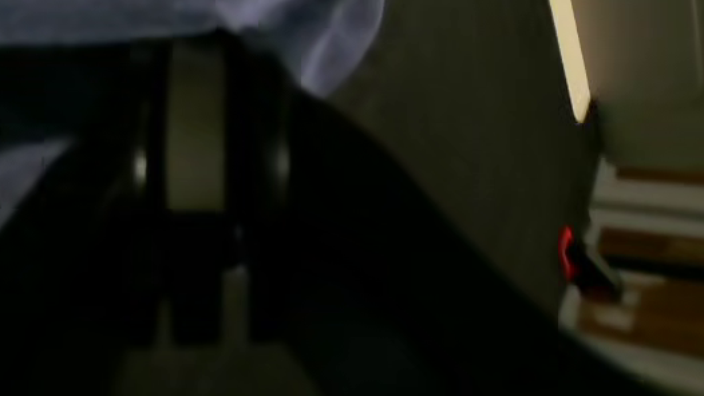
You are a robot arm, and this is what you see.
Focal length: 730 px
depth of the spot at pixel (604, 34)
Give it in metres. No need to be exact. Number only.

0.77

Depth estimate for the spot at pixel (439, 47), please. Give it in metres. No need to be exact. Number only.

0.50

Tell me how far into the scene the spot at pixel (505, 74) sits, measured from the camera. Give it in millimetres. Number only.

619

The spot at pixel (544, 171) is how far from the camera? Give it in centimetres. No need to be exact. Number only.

74

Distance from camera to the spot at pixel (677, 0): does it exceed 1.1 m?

No

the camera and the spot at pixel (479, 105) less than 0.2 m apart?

No

